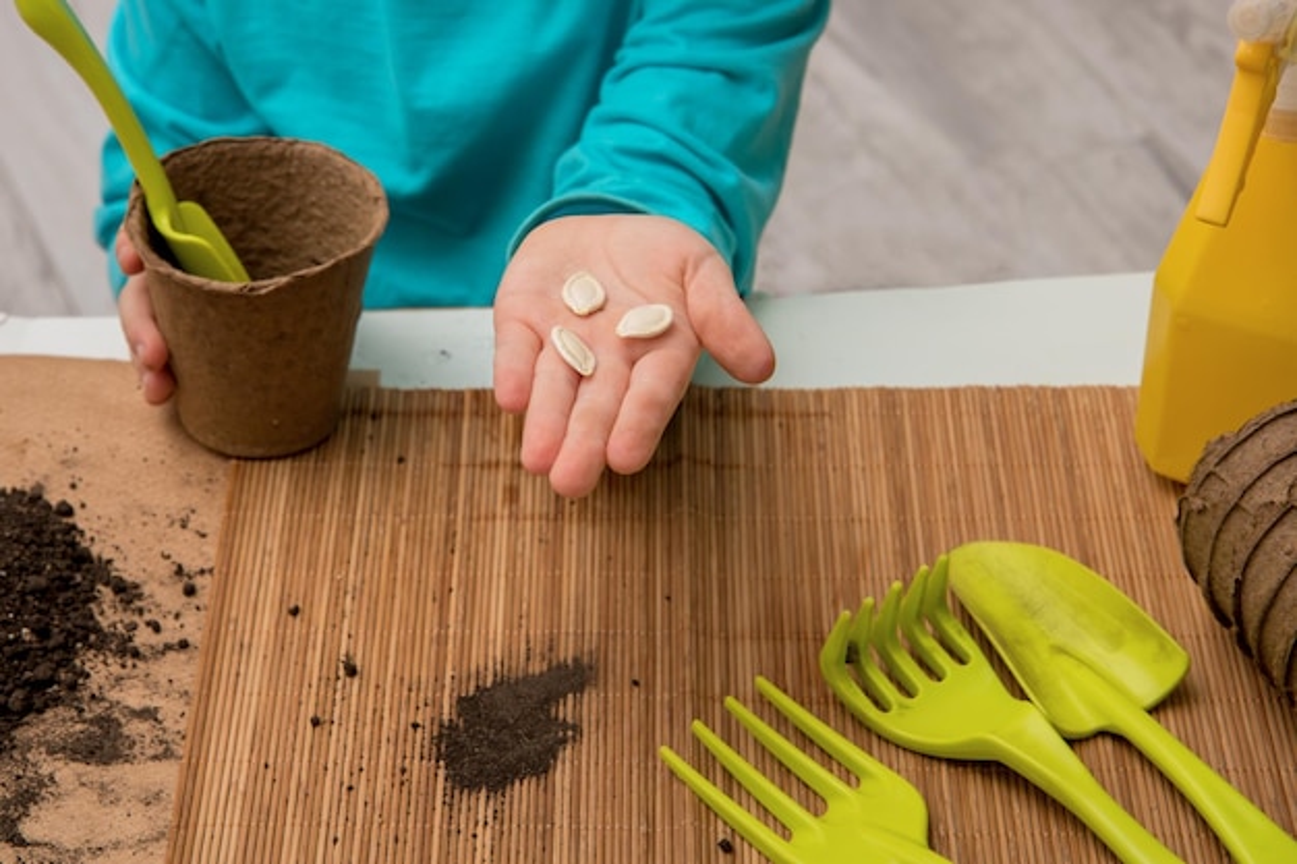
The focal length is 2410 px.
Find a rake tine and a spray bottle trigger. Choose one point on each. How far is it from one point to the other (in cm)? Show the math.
Rake tine: at (790, 755), depth ≈ 72.3 cm
Spray bottle trigger: at (1240, 129), depth ≈ 72.1 cm
Difference across the image ≈ 23.1 cm
Depth difference = 72.3 - 72.1 = 0.2 cm
Total distance = sqrt(difference across the image^2 + depth difference^2) = sqrt(23.1^2 + 0.2^2) = 23.1 cm
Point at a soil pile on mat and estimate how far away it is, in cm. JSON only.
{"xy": [510, 728], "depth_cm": 74.0}
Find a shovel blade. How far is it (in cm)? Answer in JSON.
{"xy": [1063, 624], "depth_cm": 75.3}
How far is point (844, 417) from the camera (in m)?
0.839
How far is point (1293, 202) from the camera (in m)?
0.746
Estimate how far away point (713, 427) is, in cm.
83.3
